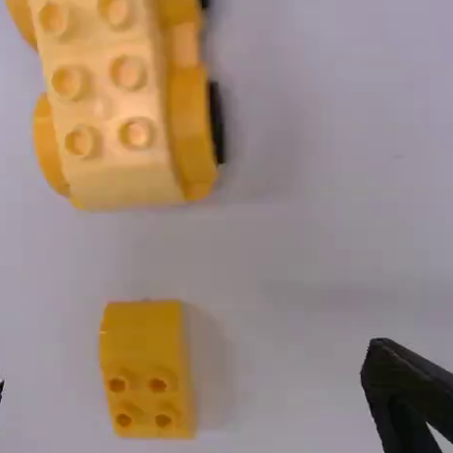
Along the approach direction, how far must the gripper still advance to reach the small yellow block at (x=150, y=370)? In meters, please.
0.036 meters
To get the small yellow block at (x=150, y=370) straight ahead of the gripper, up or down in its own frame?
down
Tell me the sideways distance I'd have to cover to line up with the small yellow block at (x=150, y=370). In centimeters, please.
left by 1.2 centimeters
